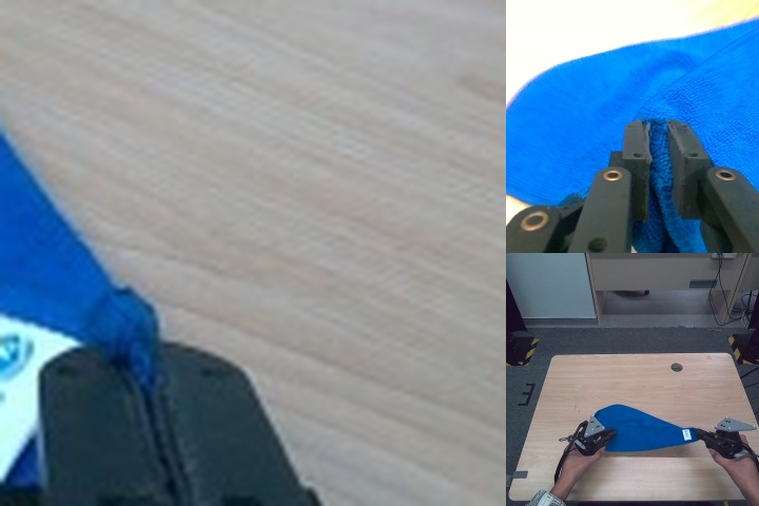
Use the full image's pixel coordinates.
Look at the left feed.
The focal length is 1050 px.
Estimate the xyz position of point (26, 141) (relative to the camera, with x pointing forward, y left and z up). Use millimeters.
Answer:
(276, 60, 30)

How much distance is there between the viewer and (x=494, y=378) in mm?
228

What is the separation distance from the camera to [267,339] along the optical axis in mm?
233

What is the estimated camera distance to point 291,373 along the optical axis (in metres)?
0.227

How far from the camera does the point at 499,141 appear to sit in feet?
0.919

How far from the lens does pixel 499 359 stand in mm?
232

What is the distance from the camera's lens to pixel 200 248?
251 millimetres

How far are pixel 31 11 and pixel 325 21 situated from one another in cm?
8.7

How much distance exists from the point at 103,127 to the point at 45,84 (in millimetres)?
26

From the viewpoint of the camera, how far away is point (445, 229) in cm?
25.8

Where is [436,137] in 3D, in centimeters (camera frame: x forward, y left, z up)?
(28.1, -4.4, 2.8)

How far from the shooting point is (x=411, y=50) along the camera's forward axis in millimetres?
306

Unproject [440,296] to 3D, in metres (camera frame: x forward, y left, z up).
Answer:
(0.243, -0.040, -0.010)

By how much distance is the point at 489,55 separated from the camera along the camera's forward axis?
1.001 ft
